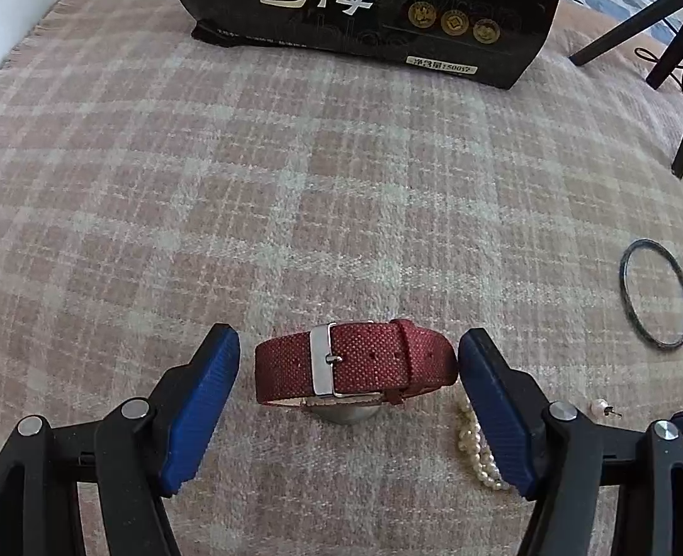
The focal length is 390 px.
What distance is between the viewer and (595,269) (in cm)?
17.4

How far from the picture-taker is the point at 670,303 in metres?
0.169

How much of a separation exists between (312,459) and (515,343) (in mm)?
97

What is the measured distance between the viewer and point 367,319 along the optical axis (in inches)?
6.14

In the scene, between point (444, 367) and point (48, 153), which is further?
point (48, 153)

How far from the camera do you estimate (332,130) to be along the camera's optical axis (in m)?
0.193

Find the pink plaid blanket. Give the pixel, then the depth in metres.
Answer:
[155, 188], 0.170 metres

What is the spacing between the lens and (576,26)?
0.927 feet

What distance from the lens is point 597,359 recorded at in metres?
0.155

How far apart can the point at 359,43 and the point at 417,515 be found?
248 millimetres

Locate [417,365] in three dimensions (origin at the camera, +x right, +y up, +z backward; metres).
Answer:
(0.020, -0.024, -0.100)

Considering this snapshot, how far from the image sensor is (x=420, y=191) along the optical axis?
0.596ft

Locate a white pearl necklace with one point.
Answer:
[476, 449]

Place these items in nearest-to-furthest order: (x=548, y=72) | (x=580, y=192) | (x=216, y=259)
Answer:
1. (x=216, y=259)
2. (x=580, y=192)
3. (x=548, y=72)

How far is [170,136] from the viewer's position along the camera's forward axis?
0.598ft

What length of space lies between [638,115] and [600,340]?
0.726 ft

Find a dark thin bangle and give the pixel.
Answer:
[656,296]

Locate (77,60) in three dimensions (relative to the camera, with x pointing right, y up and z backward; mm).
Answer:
(-198, 153, -204)

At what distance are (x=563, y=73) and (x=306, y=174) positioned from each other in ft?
0.761

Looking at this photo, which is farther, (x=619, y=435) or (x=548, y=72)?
(x=548, y=72)

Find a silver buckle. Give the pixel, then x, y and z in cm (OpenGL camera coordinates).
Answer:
[321, 362], at (-0.5, -2.2, -10.0)
